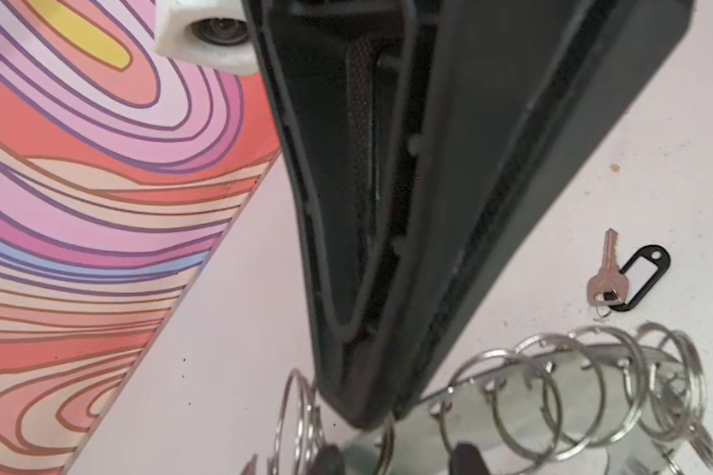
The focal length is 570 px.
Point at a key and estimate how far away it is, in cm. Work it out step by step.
Location: (610, 285)
Edges: (608, 230), (608, 306)
Size in the image = 306 − 230 = 76 px
Actual size ≈ 4.8 cm
Distance from the camera = focal length × actual size ÷ size in the image = 570 × 4.8 ÷ 76 = 36.0 cm
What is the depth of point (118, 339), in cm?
59.5
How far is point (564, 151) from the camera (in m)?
0.085
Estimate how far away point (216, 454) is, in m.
0.453
